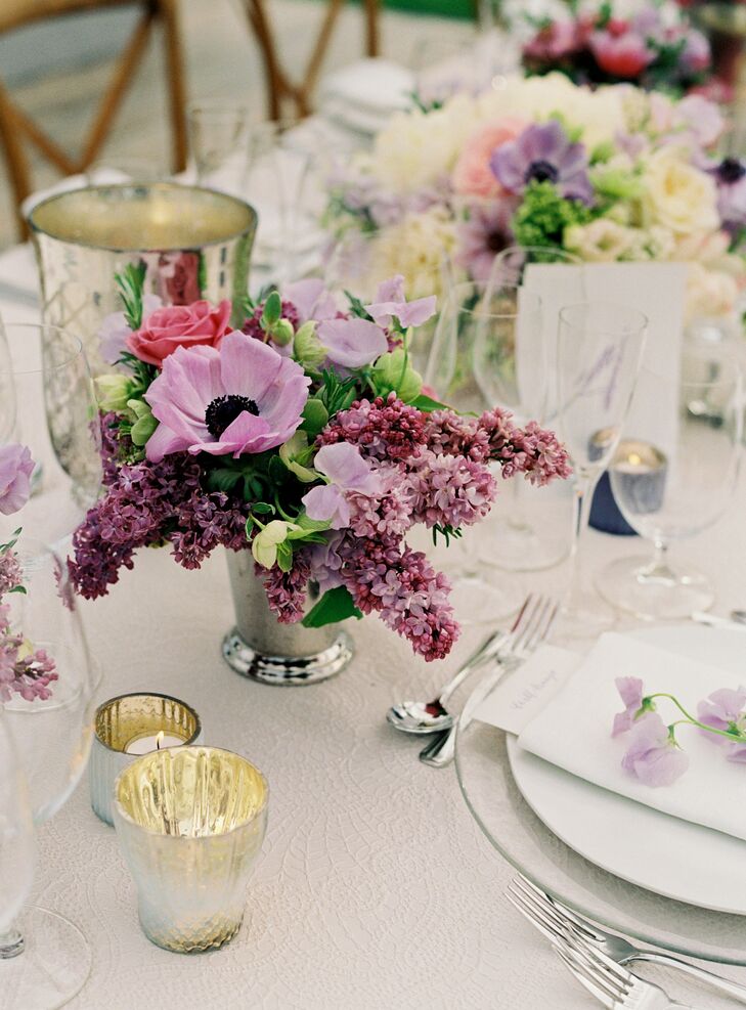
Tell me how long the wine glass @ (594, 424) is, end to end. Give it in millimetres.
191 millimetres
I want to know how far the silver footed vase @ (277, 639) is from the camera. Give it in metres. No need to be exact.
1.10 metres
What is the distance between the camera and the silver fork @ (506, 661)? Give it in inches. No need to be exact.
43 inches
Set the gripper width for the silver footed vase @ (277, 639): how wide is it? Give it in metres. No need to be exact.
0.08 metres
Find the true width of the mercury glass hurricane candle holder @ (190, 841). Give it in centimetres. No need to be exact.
7 centimetres
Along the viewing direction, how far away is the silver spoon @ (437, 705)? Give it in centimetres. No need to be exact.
107 centimetres
